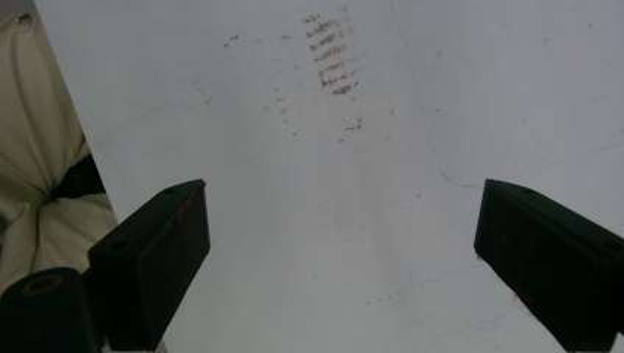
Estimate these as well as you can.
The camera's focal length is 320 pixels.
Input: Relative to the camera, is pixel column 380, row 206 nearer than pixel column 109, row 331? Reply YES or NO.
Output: NO.
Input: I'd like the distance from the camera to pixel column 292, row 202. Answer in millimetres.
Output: Roughly 295 millimetres.
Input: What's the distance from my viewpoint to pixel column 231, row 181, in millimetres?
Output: Roughly 297 millimetres.
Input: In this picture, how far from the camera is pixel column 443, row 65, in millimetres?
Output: Roughly 273 millimetres.
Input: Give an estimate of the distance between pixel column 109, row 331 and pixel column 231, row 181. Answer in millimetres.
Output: Roughly 237 millimetres.
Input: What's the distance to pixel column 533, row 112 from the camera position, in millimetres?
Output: Roughly 273 millimetres.
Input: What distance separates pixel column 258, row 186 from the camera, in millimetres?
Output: Roughly 295 millimetres.
